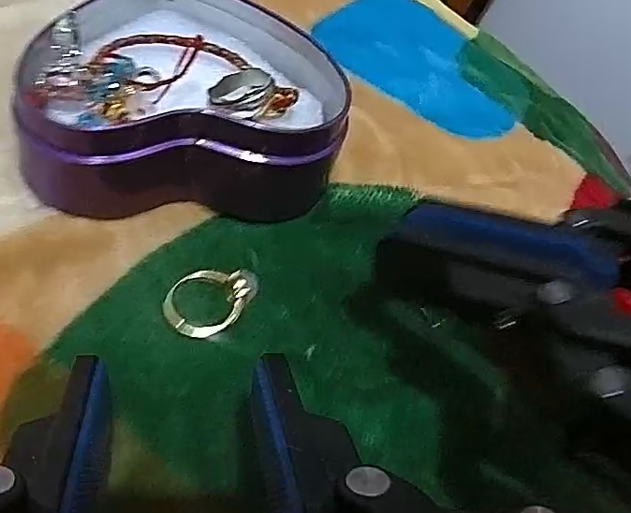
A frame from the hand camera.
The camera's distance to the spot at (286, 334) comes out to 6.2 inches.
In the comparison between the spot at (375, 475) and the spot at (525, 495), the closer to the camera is the spot at (375, 475).
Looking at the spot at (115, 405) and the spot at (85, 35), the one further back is the spot at (85, 35).
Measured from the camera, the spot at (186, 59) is 7.3 inches away.
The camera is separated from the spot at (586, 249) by 5.5 inches.
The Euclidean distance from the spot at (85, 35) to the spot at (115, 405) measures 4.7 inches.
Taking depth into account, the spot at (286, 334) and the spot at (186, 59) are 3.9 inches apart.
